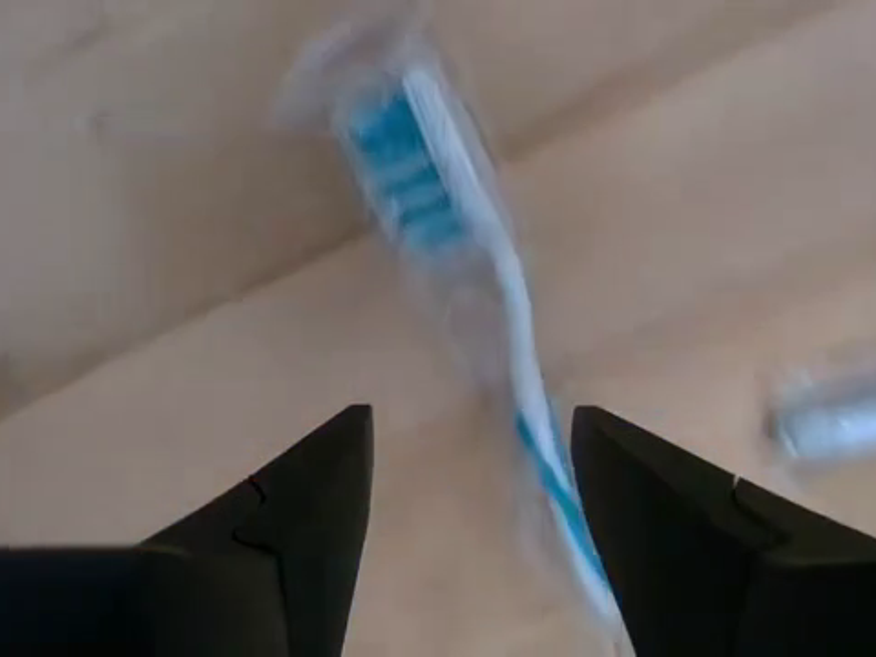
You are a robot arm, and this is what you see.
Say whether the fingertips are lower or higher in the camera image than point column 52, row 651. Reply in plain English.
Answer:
In the camera image, the fingertips appear higher than point column 52, row 651.
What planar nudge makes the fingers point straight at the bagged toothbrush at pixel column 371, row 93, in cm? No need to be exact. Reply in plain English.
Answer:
2 cm to the left and 6 cm up, roughly.
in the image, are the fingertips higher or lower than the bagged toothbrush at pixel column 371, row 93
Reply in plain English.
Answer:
The fingertips are lower in the image.
